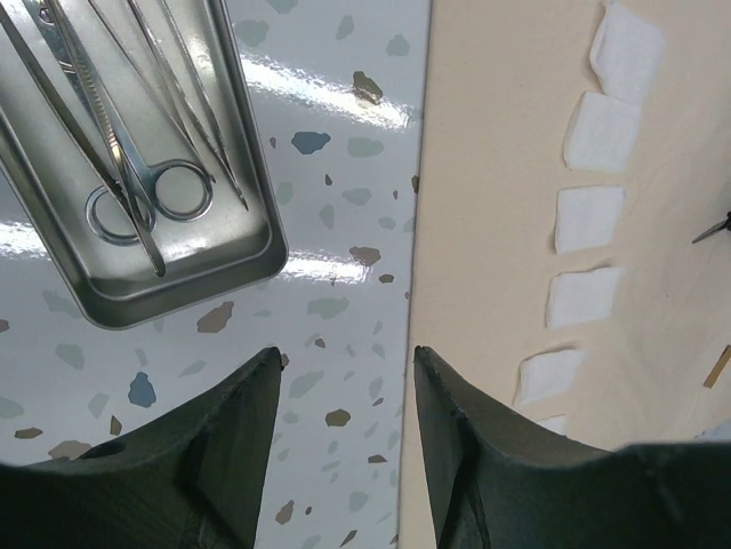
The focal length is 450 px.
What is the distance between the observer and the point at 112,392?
0.22 meters

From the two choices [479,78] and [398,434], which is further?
[398,434]

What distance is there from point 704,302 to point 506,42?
0.39 m

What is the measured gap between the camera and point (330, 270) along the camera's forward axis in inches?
9.95

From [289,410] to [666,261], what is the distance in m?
0.36

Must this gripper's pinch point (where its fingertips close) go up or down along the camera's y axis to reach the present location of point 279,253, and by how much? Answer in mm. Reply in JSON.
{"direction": "up", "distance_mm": 37}

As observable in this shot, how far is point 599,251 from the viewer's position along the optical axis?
0.35 m

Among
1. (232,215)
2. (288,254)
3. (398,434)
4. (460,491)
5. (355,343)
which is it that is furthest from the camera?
(398,434)

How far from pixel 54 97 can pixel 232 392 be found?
14.8 cm

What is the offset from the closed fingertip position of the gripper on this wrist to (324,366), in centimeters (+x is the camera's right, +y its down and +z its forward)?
(-2.2, 3.0, 12.8)

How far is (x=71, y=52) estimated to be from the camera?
16.6 cm

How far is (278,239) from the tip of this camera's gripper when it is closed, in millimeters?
100

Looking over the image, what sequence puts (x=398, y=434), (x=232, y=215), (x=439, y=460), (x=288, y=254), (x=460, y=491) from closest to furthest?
(x=460, y=491)
(x=439, y=460)
(x=232, y=215)
(x=288, y=254)
(x=398, y=434)

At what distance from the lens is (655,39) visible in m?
0.30

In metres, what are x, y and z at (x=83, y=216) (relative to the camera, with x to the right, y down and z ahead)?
(-0.123, -0.026, 0.188)

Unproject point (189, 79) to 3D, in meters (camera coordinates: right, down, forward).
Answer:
(-0.078, -0.084, 0.187)

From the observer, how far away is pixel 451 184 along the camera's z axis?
0.27 metres

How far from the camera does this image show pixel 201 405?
9.5 cm

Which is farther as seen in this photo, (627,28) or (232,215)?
(627,28)

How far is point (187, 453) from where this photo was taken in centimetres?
6.9

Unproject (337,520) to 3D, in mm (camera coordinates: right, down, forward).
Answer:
(-27, 184, 336)

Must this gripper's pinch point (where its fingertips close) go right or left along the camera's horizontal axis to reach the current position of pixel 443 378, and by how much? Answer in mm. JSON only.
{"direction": "right", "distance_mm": 26}

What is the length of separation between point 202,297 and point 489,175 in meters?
0.18

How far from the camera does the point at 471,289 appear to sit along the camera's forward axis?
305 mm

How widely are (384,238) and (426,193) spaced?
3.6cm

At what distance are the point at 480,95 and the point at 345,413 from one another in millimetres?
215

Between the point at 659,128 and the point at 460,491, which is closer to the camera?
the point at 460,491
